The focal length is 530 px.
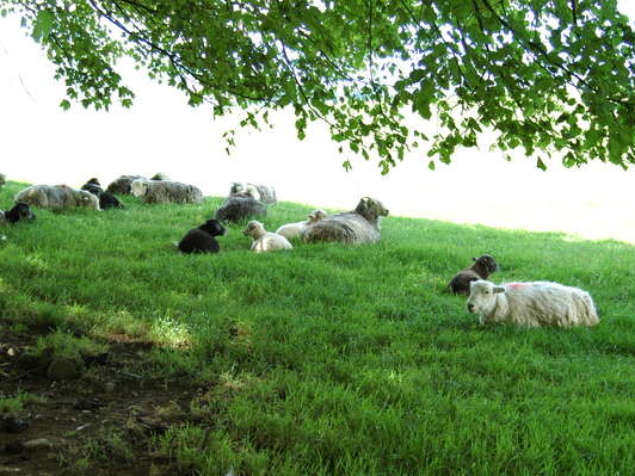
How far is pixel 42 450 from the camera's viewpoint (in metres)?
3.65

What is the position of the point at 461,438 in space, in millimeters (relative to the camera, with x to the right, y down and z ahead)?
(1069, 1491, 3939)

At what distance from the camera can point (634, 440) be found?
13.3ft

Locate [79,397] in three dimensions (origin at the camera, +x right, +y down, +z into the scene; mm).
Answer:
(-2015, 1354, 4493)

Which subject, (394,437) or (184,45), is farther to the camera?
(184,45)

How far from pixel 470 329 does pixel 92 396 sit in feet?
14.6

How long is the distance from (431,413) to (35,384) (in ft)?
11.3

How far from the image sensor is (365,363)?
5.41 meters

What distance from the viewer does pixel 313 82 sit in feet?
16.7

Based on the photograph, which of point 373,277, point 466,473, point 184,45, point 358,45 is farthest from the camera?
point 373,277

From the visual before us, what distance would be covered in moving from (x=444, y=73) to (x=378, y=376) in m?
2.76

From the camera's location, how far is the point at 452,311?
23.9 ft

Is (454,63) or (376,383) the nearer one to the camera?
(454,63)

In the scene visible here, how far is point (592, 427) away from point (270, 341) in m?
3.11

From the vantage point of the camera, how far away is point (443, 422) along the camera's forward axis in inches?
164

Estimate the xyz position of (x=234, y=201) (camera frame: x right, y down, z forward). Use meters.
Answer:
(-2.28, -1.02, 14.57)

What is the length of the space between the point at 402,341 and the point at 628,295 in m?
5.01

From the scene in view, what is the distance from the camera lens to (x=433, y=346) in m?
6.01

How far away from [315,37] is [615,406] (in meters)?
4.66

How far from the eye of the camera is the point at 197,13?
5261mm

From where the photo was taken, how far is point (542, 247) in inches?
543

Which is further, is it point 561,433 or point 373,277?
point 373,277

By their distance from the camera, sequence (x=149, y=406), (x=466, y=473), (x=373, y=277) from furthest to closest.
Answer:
1. (x=373, y=277)
2. (x=149, y=406)
3. (x=466, y=473)
